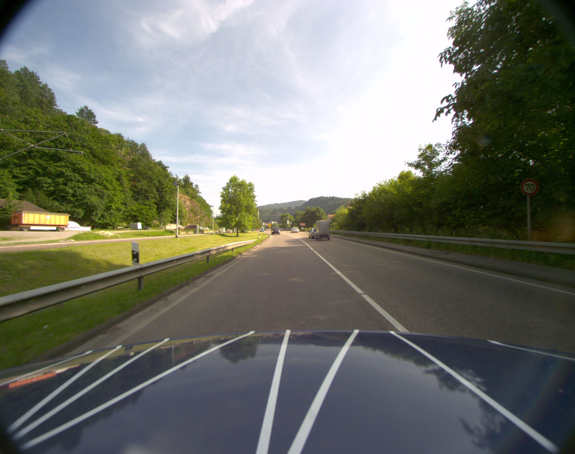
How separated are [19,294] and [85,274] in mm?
1858

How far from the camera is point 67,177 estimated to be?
51862mm

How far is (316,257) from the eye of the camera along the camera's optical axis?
36.5ft

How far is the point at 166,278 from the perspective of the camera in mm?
6734

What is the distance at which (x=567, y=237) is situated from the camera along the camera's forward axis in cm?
686

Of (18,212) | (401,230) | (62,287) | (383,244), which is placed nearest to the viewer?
(62,287)

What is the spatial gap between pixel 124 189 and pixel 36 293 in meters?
88.6

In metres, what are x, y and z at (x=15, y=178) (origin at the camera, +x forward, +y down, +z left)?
(52.52, -13.30, 71.01)

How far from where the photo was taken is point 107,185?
5842cm

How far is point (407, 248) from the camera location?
42.0 ft

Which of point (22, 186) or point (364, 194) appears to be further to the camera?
point (22, 186)

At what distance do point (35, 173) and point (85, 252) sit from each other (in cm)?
7165

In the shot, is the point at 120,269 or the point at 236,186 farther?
the point at 236,186

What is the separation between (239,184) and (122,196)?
49.7 m

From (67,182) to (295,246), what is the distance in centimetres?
6911

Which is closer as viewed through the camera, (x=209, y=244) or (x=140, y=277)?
(x=140, y=277)

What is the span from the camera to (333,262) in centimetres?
940

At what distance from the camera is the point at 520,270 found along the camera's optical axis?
20.2 ft

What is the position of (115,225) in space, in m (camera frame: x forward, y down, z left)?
(62.23, -1.07, 53.47)

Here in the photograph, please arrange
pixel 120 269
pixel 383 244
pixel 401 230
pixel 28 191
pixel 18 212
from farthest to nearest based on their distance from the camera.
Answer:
pixel 28 191, pixel 18 212, pixel 401 230, pixel 383 244, pixel 120 269

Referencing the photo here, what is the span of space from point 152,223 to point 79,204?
896 inches

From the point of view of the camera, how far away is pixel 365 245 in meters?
16.1

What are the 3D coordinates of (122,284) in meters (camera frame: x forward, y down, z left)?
(4.19, 1.14, 3.44)
